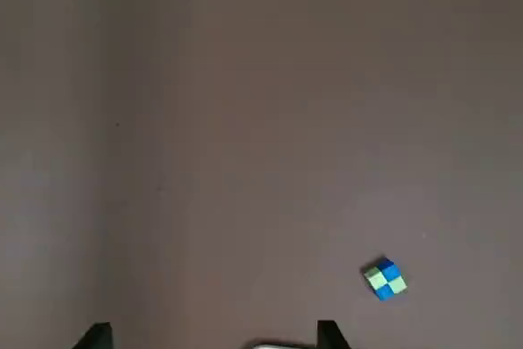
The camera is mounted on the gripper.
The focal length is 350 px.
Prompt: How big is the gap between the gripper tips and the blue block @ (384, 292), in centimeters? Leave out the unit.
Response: 38.9

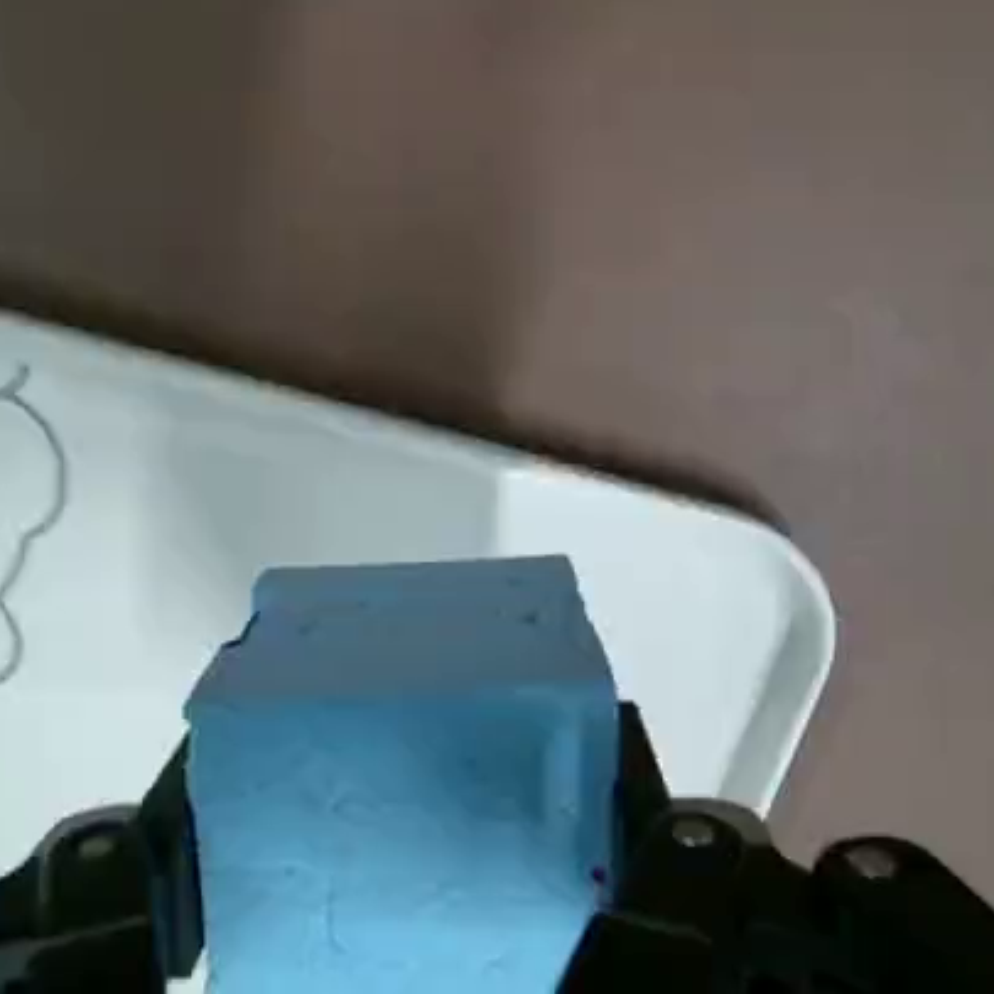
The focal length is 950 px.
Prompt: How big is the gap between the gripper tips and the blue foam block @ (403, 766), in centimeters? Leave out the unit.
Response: 3.9

